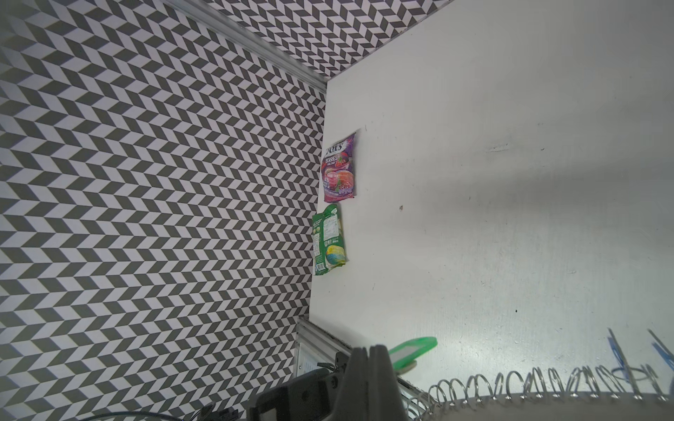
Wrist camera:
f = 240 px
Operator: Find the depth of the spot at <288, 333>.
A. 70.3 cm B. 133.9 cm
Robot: A.
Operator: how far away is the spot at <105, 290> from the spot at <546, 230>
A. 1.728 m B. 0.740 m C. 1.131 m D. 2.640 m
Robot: B.
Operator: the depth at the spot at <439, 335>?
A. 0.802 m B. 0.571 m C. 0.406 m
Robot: C.
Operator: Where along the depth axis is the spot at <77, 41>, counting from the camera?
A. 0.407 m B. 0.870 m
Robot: A.
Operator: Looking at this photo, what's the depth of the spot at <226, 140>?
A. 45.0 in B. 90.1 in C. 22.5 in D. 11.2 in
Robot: C.
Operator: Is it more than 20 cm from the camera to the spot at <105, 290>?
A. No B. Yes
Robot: B.
